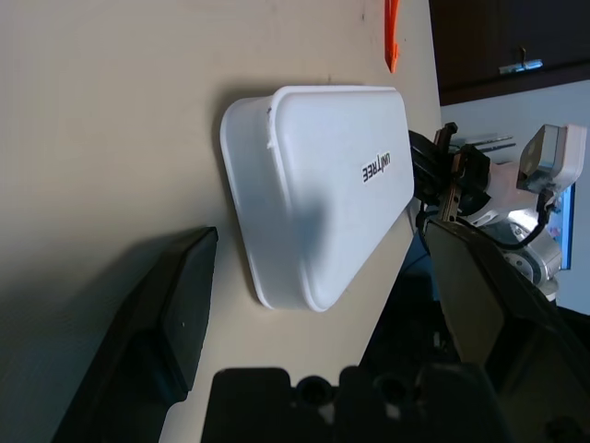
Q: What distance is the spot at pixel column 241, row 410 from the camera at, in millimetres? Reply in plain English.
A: The spot at pixel column 241, row 410 is at a depth of 60 millimetres.
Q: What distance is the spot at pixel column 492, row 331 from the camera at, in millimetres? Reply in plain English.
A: The spot at pixel column 492, row 331 is at a depth of 79 millimetres.
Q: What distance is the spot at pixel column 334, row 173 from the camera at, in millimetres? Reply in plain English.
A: The spot at pixel column 334, row 173 is at a depth of 153 millimetres.
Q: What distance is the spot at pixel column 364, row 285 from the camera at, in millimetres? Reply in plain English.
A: The spot at pixel column 364, row 285 is at a depth of 293 millimetres.
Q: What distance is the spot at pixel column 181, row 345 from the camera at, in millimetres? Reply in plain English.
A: The spot at pixel column 181, row 345 is at a depth of 86 millimetres.
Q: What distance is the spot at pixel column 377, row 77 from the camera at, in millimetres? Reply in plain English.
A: The spot at pixel column 377, row 77 is at a depth of 348 millimetres.
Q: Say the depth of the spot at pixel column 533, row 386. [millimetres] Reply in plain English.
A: From the viewpoint of this photo, the spot at pixel column 533, row 386 is 72 millimetres away.
